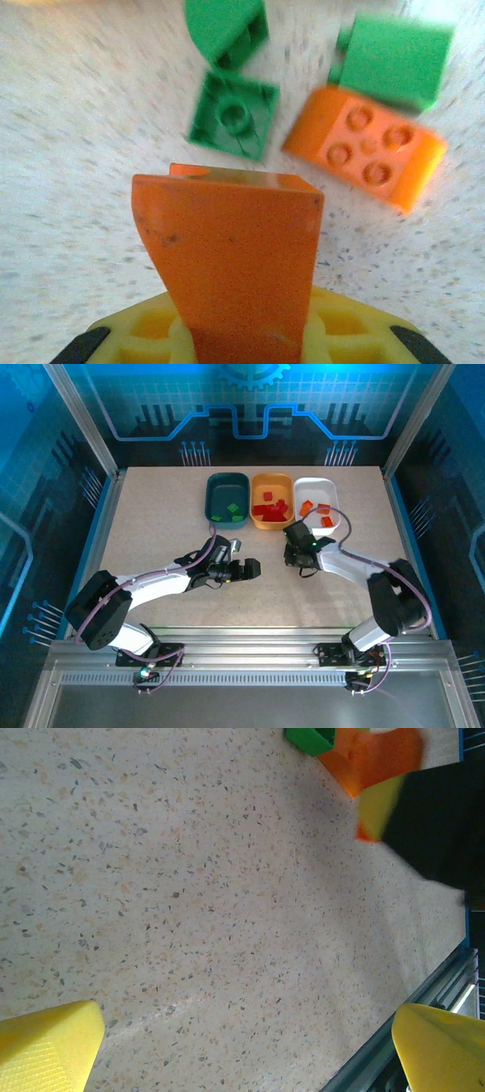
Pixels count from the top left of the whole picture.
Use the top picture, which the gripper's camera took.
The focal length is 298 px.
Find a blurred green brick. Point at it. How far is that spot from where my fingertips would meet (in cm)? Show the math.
Where the fingertips would meet: at (247, 295), depth ≈ 9.3 cm
Blurred green brick: at (390, 61), depth ≈ 11.8 cm
Forward = object depth − fingertip depth = 11.8 − 9.3 = 2.5 cm
Right of the fingertips ≈ 5.8 cm
Down from the fingertips ≈ -8.4 cm
Total distance = √(forward² + right² + down²) = √(2.5² + 5.8² + (-8.4)²) = 10.5 cm
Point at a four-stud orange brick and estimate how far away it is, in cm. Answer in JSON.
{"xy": [365, 146], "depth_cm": 11.5}
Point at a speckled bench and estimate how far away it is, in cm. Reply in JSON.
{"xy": [83, 175], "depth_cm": 15.5}
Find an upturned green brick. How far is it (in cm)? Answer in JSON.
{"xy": [233, 115], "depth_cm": 12.1}
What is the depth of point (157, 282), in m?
0.149
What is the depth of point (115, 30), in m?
0.153
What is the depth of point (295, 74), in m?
0.139
